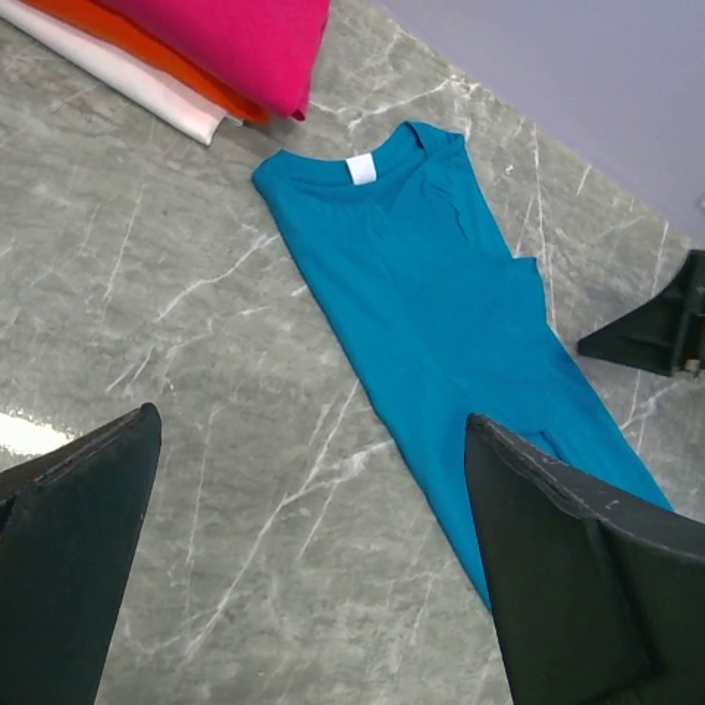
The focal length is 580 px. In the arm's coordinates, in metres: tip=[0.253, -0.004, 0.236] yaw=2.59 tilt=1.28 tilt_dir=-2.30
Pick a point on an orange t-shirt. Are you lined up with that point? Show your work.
Orange t-shirt: pixel (203, 81)
Going straight down, the gripper lands at: (130, 501)
Error right in the image ≈ 0.005 m
Error up in the image ≈ 0.284 m
Image right, in the arm's axes = (cos(yaw), sin(yaw)) = (cos(2.59), sin(2.59)) = (-0.852, 0.524)
Image up, in the arm's axes = (-sin(yaw), cos(yaw)) = (-0.524, -0.852)
Move = error right · image right + error up · image up = 0.005 · (-0.852, 0.524) + 0.284 · (-0.524, -0.852) = (-0.153, -0.239) m
Goal = tip + move = (0.253, -0.004) + (-0.153, -0.239) = (0.100, -0.243) m
Length of the move = √((-0.153)² + (-0.239)²) = 0.284 m
Lined up (within 0.02 m)? 0.284 ≥ 0.02, so no
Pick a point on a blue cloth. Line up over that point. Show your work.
Blue cloth: pixel (438, 316)
Going straight down, the gripper lands at: (130, 501)
Error right in the image ≈ 0.229 m
Error up in the image ≈ 0.164 m
Image right, in the arm's axes = (cos(yaw), sin(yaw)) = (cos(2.59), sin(2.59)) = (-0.852, 0.524)
Image up, in the arm's axes = (-sin(yaw), cos(yaw)) = (-0.524, -0.852)
Move = error right · image right + error up · image up = 0.229 · (-0.852, 0.524) + 0.164 · (-0.524, -0.852) = (-0.281, -0.020) m
Goal = tip + move = (0.253, -0.004) + (-0.281, -0.020) = (-0.028, -0.024) m
Length of the move = √((-0.281)² + (-0.020)²) = 0.282 m
Lined up before moving (within 0.02 m)? 0.282 ≥ 0.02, so no
